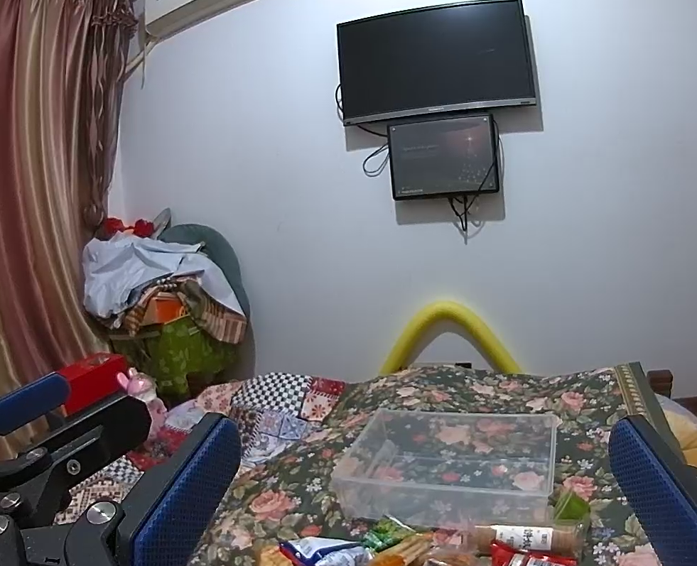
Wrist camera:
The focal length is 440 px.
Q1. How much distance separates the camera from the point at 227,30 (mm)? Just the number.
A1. 1811

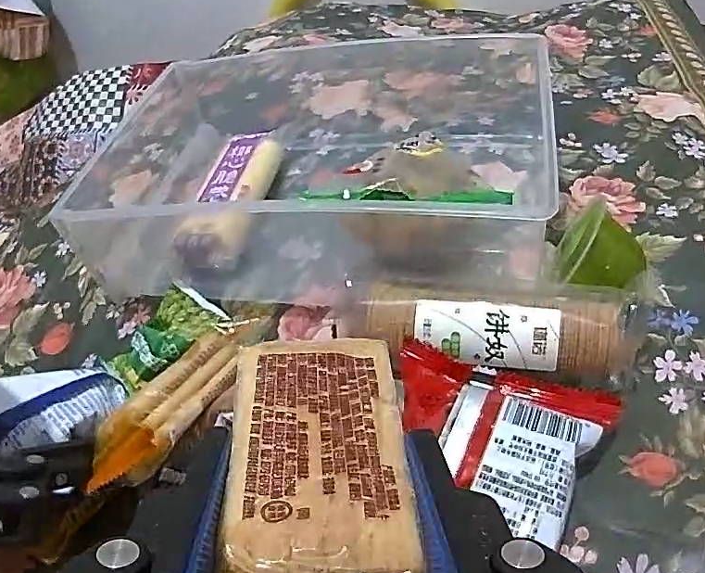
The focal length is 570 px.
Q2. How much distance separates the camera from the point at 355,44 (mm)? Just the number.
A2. 332

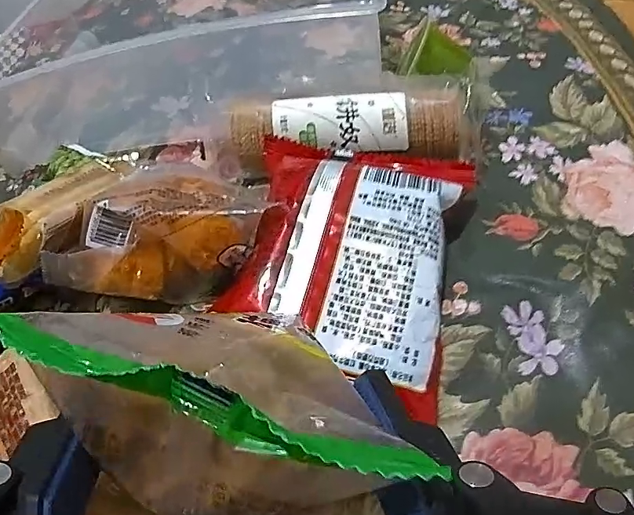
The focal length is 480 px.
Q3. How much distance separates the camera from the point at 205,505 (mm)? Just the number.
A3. 85

